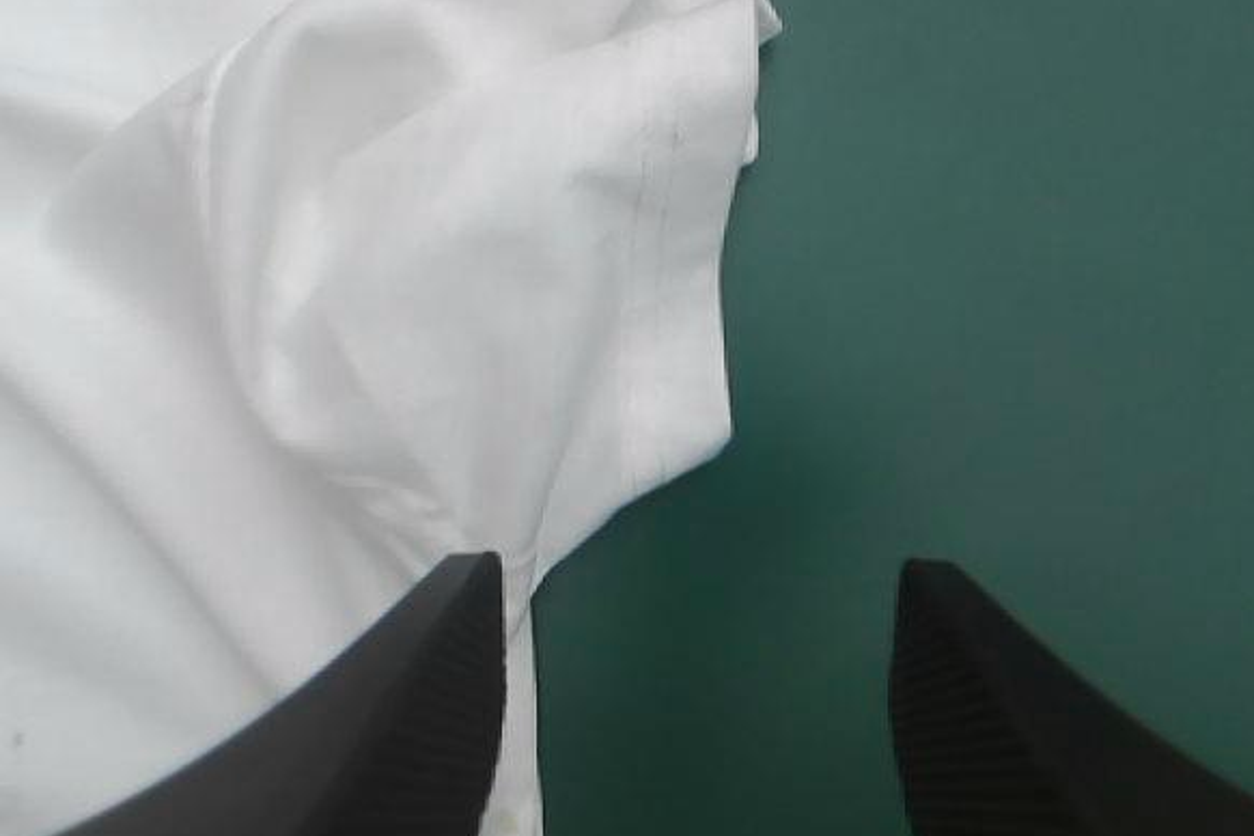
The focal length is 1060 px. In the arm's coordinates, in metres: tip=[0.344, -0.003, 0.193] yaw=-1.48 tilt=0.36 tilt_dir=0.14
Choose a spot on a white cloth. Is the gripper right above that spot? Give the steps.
White cloth: pixel (371, 164)
Spot straight below the gripper: (701, 494)
Gap right in the image ≈ -0.074 m
Gap up in the image ≈ 0.071 m
Image right, in the arm's axes = (cos(yaw), sin(yaw)) = (cos(-1.48), sin(-1.48)) = (0.091, -0.996)
Image up, in the arm's axes = (-sin(yaw), cos(yaw)) = (0.996, 0.091)
Move = gap right × image right + gap up × image up = -0.074 × (0.091, -0.996) + 0.071 × (0.996, 0.091) = (0.064, 0.080) m
Target = tip + move = (0.344, -0.003) + (0.064, 0.080) = (0.408, 0.077) m
Length of the move = √(0.064² + 0.080²) = 0.102 m
Lined up (within 0.02 m)? 0.102 ≥ 0.02, so no
